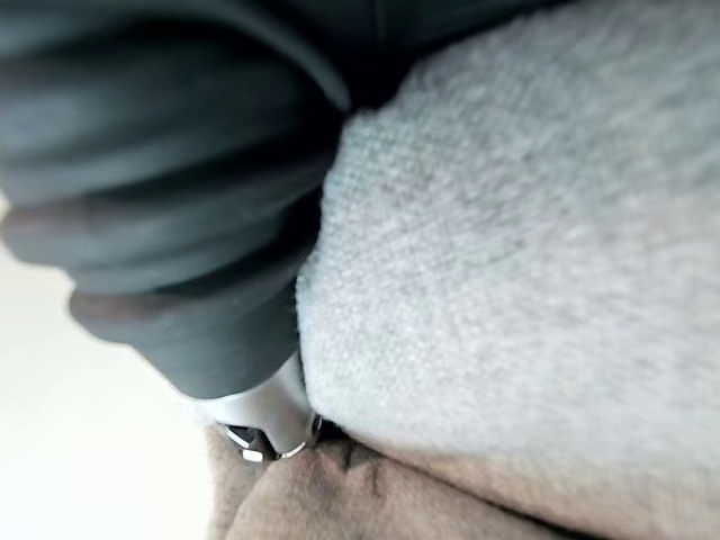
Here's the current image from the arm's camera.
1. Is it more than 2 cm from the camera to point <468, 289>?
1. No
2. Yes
2
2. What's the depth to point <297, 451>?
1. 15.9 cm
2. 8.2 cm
2
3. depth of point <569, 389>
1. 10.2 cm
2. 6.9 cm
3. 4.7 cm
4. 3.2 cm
3
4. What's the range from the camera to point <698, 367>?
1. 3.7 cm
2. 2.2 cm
1
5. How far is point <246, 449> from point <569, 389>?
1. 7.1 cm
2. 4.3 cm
1
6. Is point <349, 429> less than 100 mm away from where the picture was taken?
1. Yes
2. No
1
